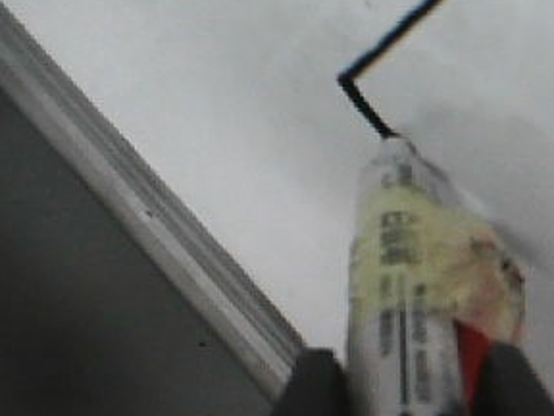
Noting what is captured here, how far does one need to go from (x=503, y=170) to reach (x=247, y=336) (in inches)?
3.48

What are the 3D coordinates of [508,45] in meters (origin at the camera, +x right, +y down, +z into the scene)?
(0.045, -0.032, 0.177)

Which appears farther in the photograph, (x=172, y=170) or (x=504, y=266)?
(x=172, y=170)

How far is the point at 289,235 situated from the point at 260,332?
28mm

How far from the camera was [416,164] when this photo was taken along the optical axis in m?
0.180

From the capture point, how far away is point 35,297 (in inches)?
49.01

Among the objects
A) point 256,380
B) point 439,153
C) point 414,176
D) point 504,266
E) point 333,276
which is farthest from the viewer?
point 256,380

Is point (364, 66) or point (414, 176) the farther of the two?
point (364, 66)

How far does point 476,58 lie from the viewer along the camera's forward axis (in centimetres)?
18.3

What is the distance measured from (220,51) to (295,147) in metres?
0.031

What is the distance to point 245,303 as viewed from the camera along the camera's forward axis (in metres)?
0.243

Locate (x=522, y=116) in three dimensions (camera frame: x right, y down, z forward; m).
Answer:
(0.048, -0.018, 0.179)

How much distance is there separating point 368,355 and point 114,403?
1.105 m

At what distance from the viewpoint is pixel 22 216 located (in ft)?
4.207

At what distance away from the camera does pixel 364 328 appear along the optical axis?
0.123 metres

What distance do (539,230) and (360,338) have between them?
0.075m

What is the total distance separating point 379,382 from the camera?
0.362ft

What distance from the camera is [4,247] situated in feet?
4.180

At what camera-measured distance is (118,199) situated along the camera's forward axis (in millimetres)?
263

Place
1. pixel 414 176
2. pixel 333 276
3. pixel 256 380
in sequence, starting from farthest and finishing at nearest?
pixel 256 380 > pixel 333 276 > pixel 414 176

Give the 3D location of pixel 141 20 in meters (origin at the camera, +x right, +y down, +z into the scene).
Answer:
(-0.034, -0.047, 0.244)

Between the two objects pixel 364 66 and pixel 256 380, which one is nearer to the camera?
pixel 364 66

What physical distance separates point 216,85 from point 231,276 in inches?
1.92
